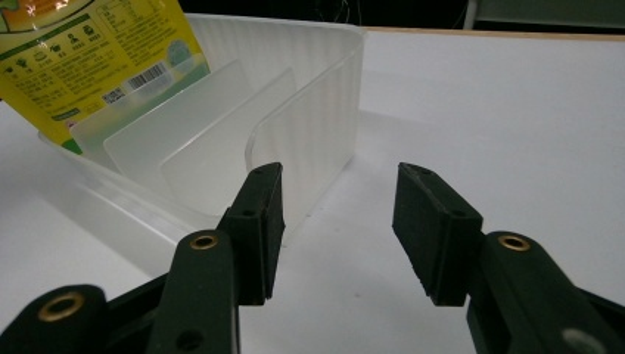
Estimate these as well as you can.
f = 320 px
<question>So how far away from us is the surface at [320, 294] in this picture? Tell me briefly.</question>
<answer>Maybe 17.6 centimeters.</answer>
<question>depth from camera for the surface at [130, 30]
Tell me briefly.</question>
<answer>23.1 centimeters or so.</answer>
<question>the depth at the surface at [401, 270]? Tell me briefly.</question>
<answer>Roughly 17.9 centimeters.</answer>
<question>Can you see whether the surface at [289, 280] or the surface at [584, 124] is farther from the camera? Tell me briefly.</question>
<answer>Looks like the surface at [584, 124].</answer>
<question>The surface at [588, 31] or the surface at [186, 260], which one's closer? Tell me briefly.</question>
<answer>That would be the surface at [186, 260].</answer>
